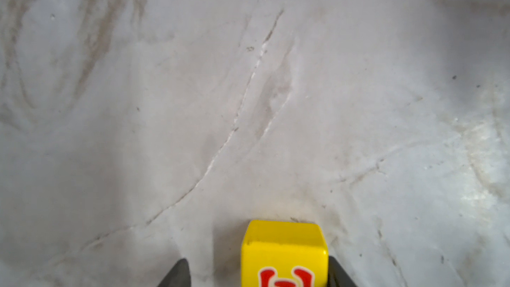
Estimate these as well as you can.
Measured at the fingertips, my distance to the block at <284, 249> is 2.8 centimetres.
